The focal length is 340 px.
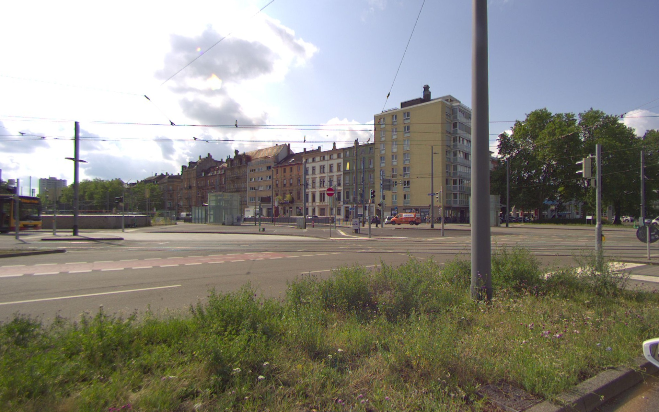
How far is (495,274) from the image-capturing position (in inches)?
265

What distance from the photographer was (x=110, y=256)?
11119 mm

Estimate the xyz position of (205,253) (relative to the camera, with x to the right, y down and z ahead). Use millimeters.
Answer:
(-4623, 1591, 12353)

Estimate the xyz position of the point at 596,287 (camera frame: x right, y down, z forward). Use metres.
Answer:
(4.87, 1.39, 6.21)

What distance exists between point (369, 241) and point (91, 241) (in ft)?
46.8

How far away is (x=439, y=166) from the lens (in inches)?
2531

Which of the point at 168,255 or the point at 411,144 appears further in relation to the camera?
the point at 411,144

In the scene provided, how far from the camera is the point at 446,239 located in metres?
19.2

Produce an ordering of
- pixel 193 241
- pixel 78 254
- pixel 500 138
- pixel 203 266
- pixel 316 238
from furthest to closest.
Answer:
pixel 500 138 > pixel 316 238 > pixel 193 241 > pixel 78 254 > pixel 203 266

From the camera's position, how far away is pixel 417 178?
221 ft

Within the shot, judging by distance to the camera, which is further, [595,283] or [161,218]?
[161,218]

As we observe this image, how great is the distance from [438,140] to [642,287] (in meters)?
61.3

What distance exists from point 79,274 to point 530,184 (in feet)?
235

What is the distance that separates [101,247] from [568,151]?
2494 inches

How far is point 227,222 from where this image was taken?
147 ft

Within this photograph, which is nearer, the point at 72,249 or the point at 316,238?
the point at 72,249

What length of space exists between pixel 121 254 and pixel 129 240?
6707 mm

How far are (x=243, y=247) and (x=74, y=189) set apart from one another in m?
15.2

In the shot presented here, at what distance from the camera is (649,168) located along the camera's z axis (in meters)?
58.4

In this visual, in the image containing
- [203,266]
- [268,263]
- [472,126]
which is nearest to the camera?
[472,126]

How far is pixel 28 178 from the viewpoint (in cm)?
2072

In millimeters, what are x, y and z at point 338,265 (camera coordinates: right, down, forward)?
(195, 1626, 10060)

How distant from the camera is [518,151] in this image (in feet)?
203
